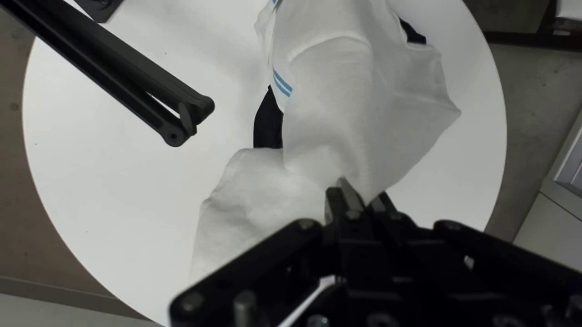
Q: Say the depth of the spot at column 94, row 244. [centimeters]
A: 74.0 cm.
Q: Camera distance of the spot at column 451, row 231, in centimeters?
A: 11.9 cm.
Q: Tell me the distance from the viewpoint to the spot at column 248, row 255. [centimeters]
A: 10.3 cm.
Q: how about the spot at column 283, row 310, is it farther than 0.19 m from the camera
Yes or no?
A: No.
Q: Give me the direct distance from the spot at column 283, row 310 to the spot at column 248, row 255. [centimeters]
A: 2.2 cm.
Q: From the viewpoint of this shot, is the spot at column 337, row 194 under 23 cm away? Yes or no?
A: Yes.
